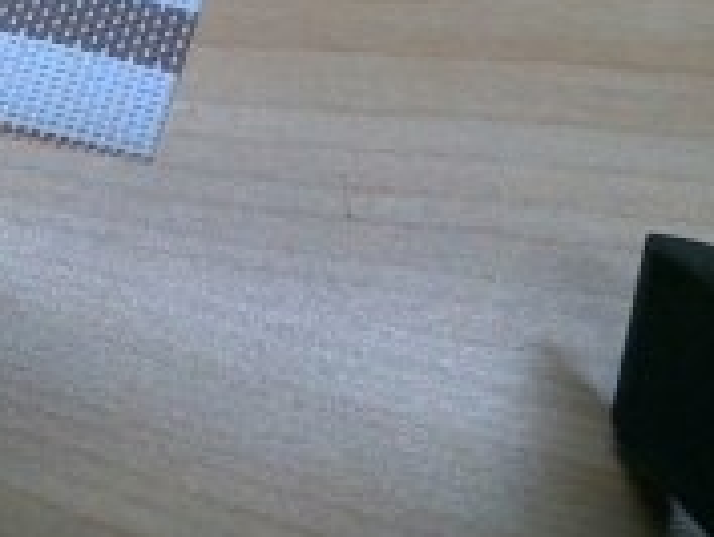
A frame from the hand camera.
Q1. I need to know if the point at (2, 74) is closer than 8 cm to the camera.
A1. no

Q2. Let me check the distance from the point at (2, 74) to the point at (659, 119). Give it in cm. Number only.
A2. 9.1

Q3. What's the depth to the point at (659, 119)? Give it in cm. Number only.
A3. 13.0

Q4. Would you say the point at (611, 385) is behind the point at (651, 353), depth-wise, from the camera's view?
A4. yes

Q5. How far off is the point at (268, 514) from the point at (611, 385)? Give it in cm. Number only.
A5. 4.3

